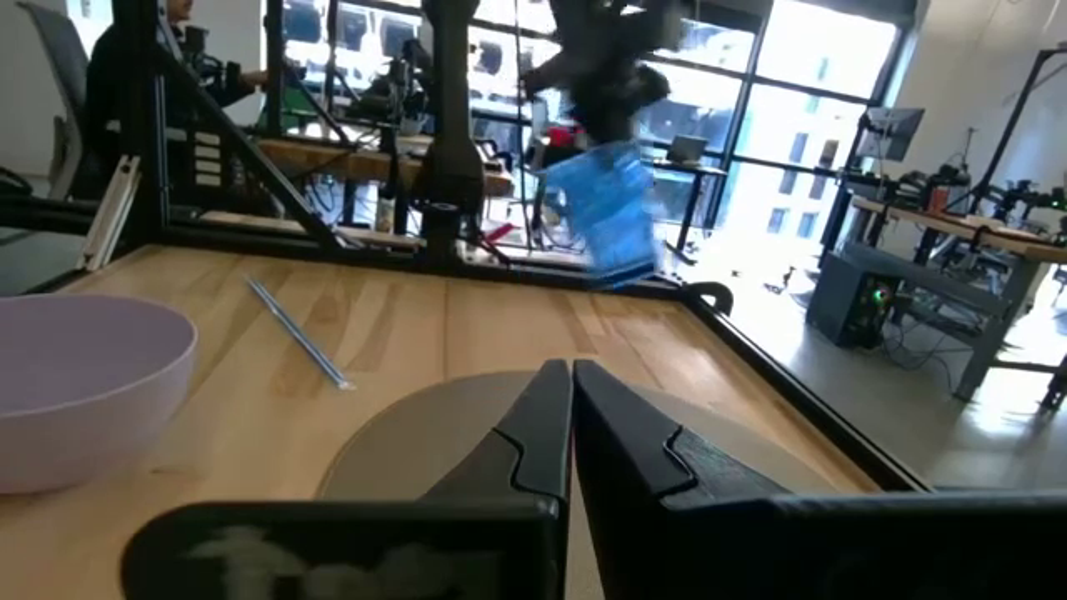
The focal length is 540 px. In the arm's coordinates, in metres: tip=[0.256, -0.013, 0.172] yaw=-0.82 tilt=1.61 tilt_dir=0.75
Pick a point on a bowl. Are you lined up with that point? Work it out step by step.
Bowl: pixel (94, 349)
Where the gripper would land if lowered vertically: below the image
Offset right in the image ≈ -0.286 m
Offset up in the image ≈ 0.229 m
Image right, in the arm's axes = (cos(yaw), sin(yaw)) = (cos(-0.82), sin(-0.82)) = (0.682, -0.731)
Image up, in the arm's axes = (-sin(yaw), cos(yaw)) = (0.731, 0.682)
Move = offset right · image right + offset up · image up = -0.286 · (0.682, -0.731) + 0.229 · (0.731, 0.682) = (-0.028, 0.365) m
Goal = tip + move = (0.256, -0.013) + (-0.028, 0.365) = (0.228, 0.352) m
Length of the move = √((-0.028)² + 0.365²) = 0.366 m
Lined up (within 0.02 m)? 0.366 ≥ 0.02, so no
